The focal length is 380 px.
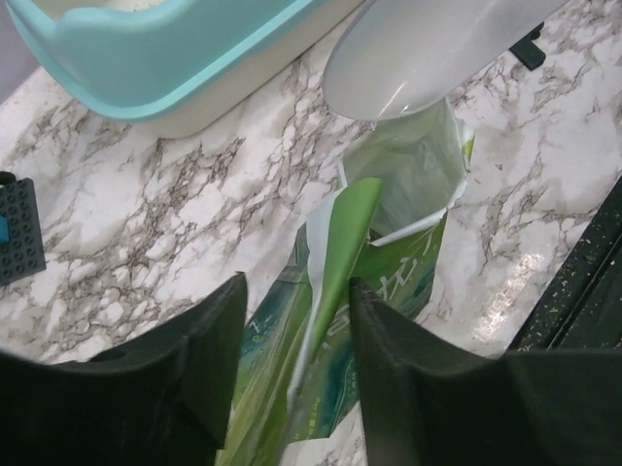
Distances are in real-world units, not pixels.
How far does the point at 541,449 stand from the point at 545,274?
0.423 m

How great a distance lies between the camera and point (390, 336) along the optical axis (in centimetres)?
8.8

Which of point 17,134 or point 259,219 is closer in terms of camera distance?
point 259,219

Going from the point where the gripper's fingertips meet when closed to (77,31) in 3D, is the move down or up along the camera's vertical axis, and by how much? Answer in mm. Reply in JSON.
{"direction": "up", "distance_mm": 193}

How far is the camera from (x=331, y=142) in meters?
0.459

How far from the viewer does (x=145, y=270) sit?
17.45 inches

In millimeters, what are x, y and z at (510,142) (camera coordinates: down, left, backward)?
(-109, -226, -433)

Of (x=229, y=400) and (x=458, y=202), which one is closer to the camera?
(x=229, y=400)

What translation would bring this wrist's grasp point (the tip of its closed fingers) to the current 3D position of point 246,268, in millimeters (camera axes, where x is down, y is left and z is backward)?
(16, 69, -281)

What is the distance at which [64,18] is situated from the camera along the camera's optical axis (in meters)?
0.315

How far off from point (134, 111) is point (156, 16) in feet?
0.314

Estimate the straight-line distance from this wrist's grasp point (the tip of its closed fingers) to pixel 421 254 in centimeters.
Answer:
10.8

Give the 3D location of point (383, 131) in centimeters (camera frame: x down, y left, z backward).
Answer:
(-5.9, -3.9, -21.2)

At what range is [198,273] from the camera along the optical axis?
43.5 cm

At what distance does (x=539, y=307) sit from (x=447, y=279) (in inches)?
3.71

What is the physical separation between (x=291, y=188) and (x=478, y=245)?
21.8 centimetres

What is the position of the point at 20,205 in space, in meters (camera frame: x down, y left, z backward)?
(-0.041, 0.368, -0.473)

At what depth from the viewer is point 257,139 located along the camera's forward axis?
472 mm

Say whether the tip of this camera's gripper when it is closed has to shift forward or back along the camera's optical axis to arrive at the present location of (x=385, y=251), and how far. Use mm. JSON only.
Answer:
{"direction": "forward", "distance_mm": 41}

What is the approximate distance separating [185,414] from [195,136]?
0.453 meters

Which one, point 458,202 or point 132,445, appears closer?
point 132,445

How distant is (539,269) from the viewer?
39.3cm

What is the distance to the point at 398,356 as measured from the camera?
0.074 meters

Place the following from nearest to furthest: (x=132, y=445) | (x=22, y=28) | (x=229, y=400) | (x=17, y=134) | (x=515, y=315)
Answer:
1. (x=132, y=445)
2. (x=229, y=400)
3. (x=515, y=315)
4. (x=22, y=28)
5. (x=17, y=134)

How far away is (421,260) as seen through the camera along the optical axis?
0.237 m

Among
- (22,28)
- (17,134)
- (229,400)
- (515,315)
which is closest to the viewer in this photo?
(229,400)
